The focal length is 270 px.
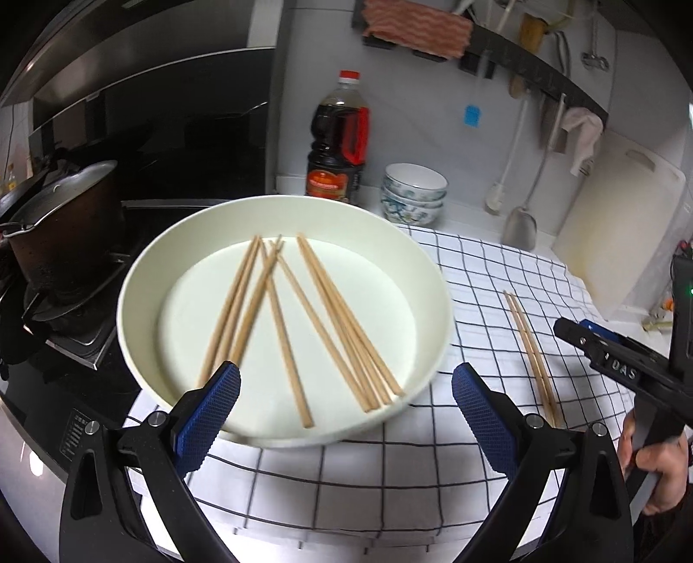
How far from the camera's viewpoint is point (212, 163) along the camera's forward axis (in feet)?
1.31

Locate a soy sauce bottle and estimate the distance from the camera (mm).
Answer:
[338,143], 375 mm

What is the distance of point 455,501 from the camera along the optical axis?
146 millimetres

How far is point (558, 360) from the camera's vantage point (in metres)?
0.28

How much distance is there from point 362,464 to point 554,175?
69.1cm

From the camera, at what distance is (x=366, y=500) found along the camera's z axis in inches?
5.79

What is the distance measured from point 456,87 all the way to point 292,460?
1.976 ft

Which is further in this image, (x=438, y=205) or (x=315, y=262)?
(x=438, y=205)

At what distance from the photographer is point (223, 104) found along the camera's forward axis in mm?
327

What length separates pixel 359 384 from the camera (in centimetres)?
20.4

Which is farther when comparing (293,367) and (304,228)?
(304,228)

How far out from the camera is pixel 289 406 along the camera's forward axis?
181 mm

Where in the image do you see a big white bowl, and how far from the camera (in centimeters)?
(143, 277), 19.4 centimeters

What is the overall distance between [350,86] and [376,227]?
24.6 cm

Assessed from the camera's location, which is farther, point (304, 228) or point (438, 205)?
point (438, 205)

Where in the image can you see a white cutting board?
[620,243]

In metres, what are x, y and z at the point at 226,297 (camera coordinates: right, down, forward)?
(-0.123, 0.008, 0.251)

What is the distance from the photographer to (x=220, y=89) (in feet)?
1.01

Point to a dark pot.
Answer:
[61, 225]

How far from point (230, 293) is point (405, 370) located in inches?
7.20

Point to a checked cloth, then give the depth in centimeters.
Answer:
(368, 472), 16.6 centimeters

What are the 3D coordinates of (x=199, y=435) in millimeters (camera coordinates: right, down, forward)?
(-49, 48, 68)
